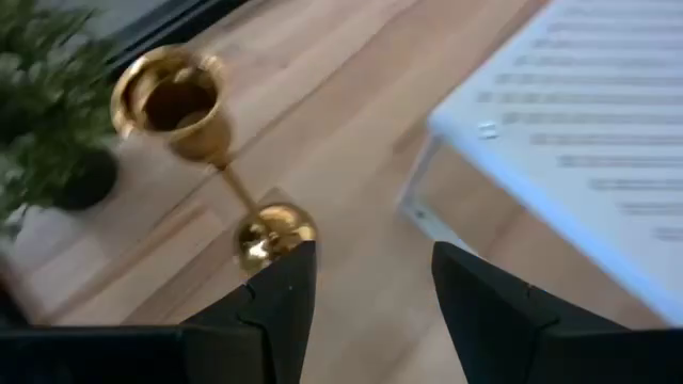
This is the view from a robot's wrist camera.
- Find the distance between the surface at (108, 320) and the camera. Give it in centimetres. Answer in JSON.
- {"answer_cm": 27.4}
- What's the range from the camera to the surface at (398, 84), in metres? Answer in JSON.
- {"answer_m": 0.342}
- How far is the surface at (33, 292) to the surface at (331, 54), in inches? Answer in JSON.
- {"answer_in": 13.3}
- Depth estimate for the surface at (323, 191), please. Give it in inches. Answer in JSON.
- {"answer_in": 12.1}
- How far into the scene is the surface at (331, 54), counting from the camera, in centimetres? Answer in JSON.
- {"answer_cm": 35.4}
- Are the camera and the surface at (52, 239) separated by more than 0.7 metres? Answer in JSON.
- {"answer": false}
